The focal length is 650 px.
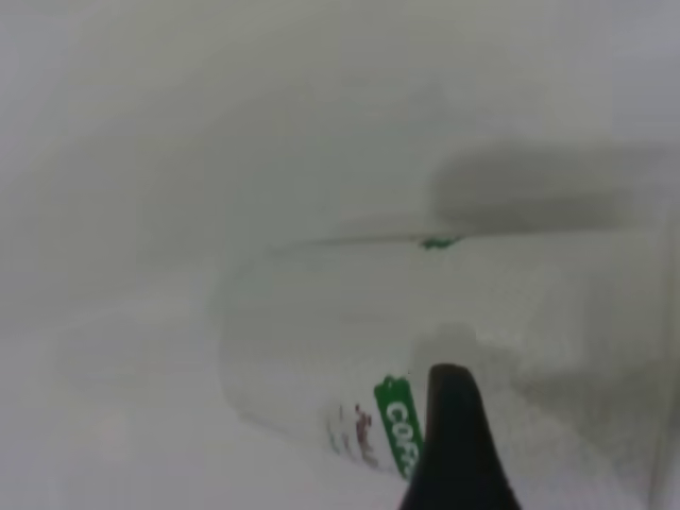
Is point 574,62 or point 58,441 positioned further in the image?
point 58,441

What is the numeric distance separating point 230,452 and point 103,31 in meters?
0.180

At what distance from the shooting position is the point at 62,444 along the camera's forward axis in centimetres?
28.4

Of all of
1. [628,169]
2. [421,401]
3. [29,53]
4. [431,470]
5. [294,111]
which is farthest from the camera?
[29,53]

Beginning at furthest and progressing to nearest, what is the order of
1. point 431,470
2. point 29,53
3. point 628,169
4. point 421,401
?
point 29,53, point 628,169, point 421,401, point 431,470

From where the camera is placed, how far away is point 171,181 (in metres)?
0.265

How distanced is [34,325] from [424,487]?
0.810 ft

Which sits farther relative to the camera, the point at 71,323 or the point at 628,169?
the point at 71,323

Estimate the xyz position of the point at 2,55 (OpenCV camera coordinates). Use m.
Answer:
(-0.148, -0.089, 0.282)

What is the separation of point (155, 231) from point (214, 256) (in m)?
0.028

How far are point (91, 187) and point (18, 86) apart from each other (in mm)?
56

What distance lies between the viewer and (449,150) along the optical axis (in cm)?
23.7

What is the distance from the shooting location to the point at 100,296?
0.276m

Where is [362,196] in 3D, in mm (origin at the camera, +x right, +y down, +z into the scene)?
(6, -25, 246)

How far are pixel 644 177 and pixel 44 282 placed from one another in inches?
9.51

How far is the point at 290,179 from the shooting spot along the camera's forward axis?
9.95 inches

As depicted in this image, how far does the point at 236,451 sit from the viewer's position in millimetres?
263

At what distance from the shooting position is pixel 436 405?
0.354 ft

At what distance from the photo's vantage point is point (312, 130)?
0.250 m

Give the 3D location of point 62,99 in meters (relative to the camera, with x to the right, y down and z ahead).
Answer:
(-0.120, -0.069, 0.276)

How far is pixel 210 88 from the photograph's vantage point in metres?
0.260

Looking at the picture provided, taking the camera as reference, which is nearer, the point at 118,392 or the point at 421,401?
the point at 421,401

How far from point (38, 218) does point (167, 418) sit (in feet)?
0.336
